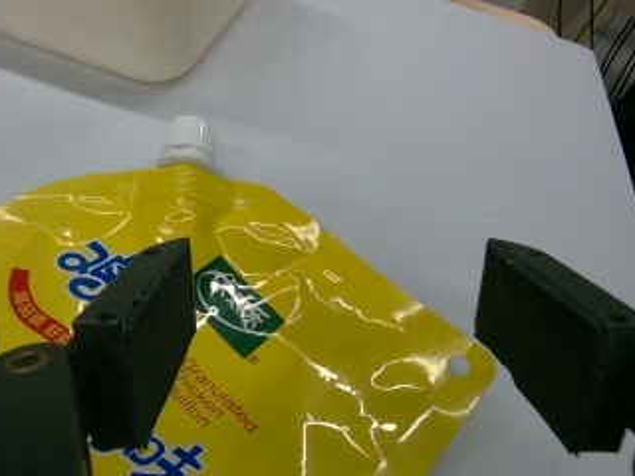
For a narrow frame that holds only half the photo, left or right, which half should go in so the white cap at (189, 137) is excluded?
Right

After a 180-degree roll of the camera about its lens axis, is the white cap at (189, 137) pictured to the right or left of the packet at (322, 391)?
Right

